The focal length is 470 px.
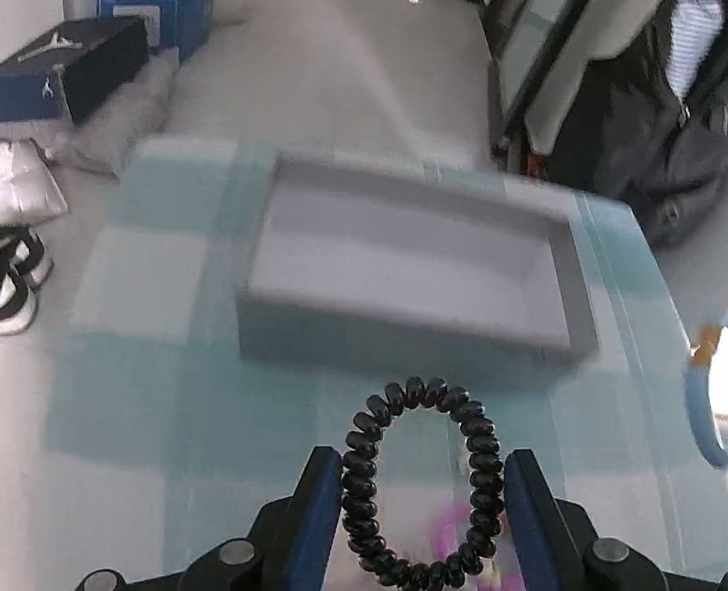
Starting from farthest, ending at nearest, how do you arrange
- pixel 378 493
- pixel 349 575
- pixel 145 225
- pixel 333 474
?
pixel 145 225 → pixel 378 493 → pixel 349 575 → pixel 333 474

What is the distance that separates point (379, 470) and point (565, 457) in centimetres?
11.4

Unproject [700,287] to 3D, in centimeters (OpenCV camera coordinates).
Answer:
(42.6, -2.1, 48.9)

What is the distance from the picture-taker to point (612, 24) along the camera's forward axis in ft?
2.419

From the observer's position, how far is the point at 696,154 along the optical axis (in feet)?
1.398

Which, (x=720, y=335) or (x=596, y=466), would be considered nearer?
(x=720, y=335)

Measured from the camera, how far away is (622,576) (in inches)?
2.30

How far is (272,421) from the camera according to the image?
22.9 centimetres

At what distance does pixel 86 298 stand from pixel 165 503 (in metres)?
0.129

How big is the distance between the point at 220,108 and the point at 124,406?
1026 mm

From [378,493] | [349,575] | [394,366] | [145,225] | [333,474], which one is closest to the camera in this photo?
[333,474]

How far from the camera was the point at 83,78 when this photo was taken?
28.33 inches

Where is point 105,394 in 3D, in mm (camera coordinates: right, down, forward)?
(-136, 47, 215)

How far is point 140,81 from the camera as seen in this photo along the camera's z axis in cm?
89.2

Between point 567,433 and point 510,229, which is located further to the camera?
point 510,229

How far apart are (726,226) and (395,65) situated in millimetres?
1176

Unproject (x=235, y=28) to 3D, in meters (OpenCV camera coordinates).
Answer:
(-0.448, -0.896, 1.351)

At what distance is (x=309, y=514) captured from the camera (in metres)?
0.089

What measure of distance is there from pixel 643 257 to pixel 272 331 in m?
0.333

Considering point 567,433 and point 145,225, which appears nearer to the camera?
point 567,433

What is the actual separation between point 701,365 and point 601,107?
0.498m

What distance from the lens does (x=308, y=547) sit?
0.081 meters

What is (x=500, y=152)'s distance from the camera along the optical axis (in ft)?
3.666
